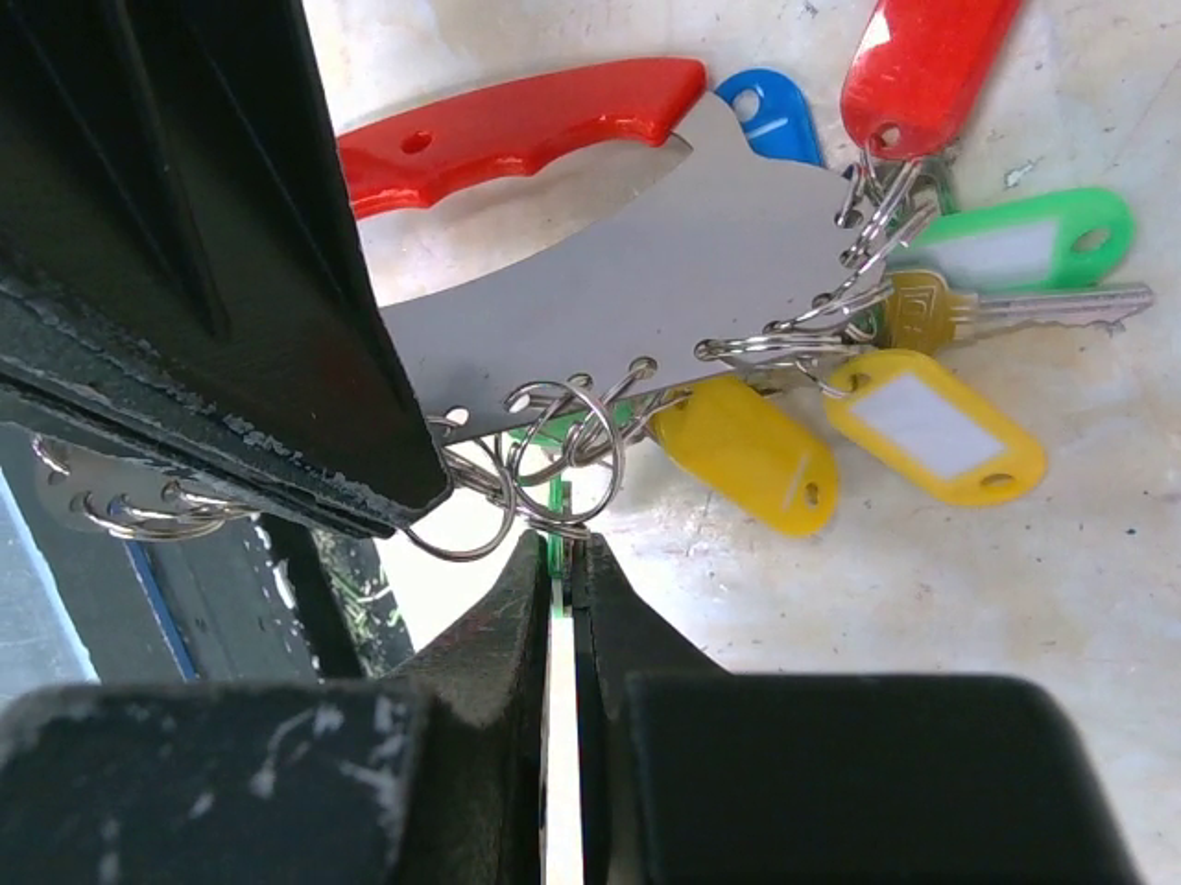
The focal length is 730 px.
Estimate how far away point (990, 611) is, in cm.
15.4
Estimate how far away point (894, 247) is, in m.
0.134
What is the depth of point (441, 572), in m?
0.210
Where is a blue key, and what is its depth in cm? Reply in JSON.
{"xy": [781, 133], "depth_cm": 13.6}
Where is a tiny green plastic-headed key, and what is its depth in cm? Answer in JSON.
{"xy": [1052, 240], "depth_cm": 12.5}
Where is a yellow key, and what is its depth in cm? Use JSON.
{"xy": [724, 434], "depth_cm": 14.6}
